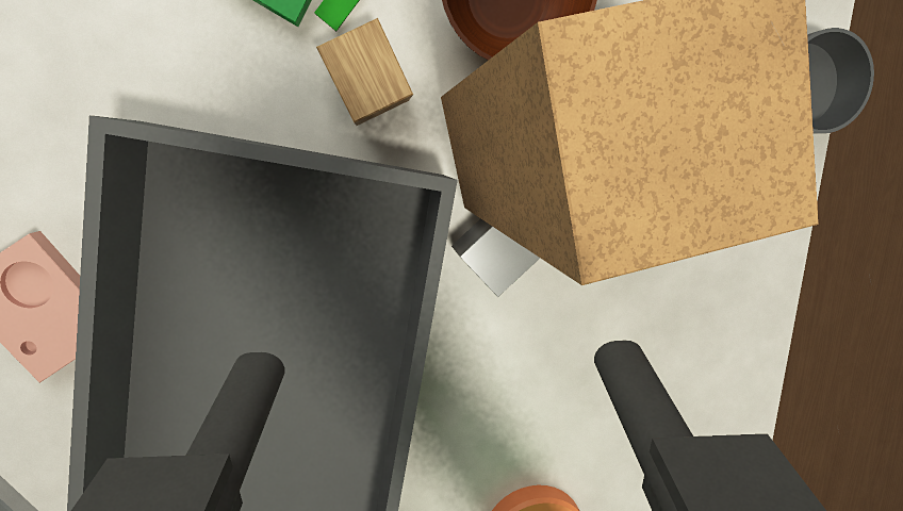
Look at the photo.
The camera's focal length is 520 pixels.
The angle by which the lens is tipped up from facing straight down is 14 deg.
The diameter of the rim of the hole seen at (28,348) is 1.0 cm.
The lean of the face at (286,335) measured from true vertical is 90 deg.
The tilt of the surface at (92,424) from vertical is 1 deg.
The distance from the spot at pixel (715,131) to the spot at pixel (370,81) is 22.0 cm.
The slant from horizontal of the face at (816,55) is 0 deg.
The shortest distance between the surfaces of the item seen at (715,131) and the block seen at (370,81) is 2.3 cm.
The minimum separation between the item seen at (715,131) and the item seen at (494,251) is 0.6 cm.
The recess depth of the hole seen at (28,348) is 0.6 cm.
